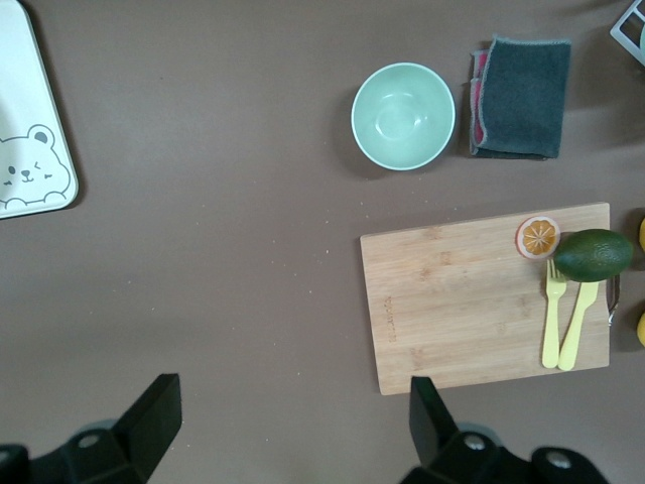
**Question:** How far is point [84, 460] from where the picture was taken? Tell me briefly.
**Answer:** The camera sees point [84, 460] at a depth of 3.8 in.

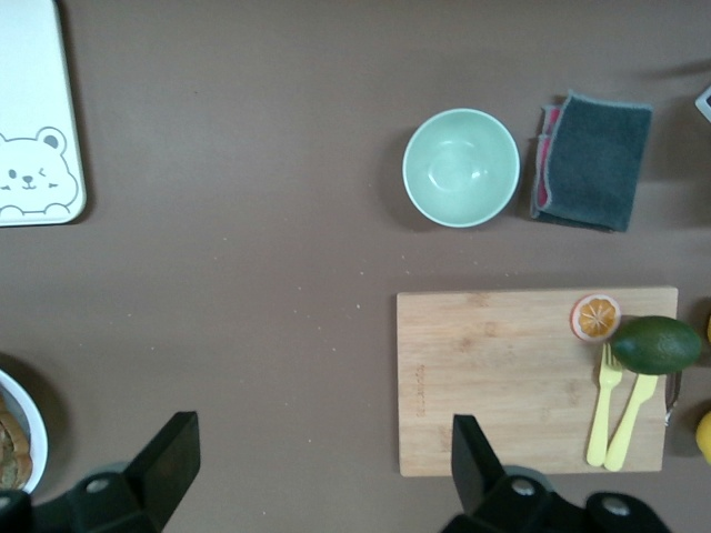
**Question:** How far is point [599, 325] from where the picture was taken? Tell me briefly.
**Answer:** The camera sees point [599, 325] at a depth of 19.8 in.

